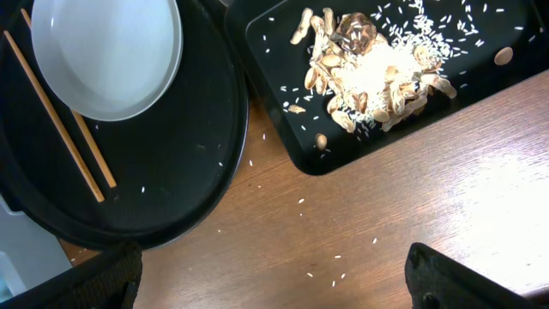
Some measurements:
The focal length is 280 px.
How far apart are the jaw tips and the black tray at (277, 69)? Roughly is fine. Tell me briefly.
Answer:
My estimate: 24 centimeters.
